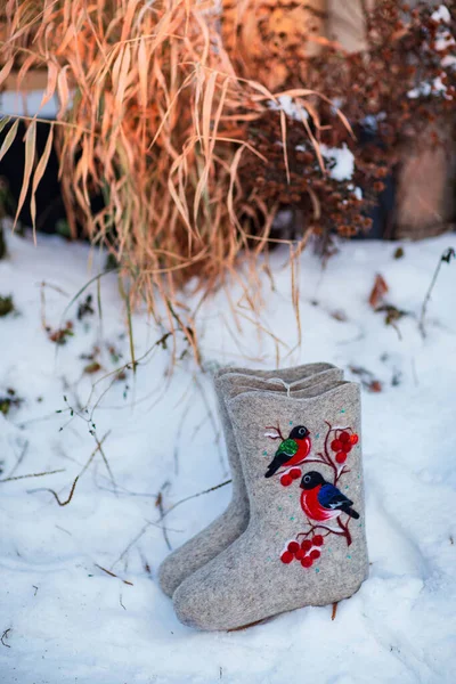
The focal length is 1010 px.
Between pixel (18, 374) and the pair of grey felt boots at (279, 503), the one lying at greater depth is pixel (18, 374).
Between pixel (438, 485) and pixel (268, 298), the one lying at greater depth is pixel (268, 298).
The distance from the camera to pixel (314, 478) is 1.15 meters.
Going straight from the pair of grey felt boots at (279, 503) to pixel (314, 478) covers 0.05 meters.
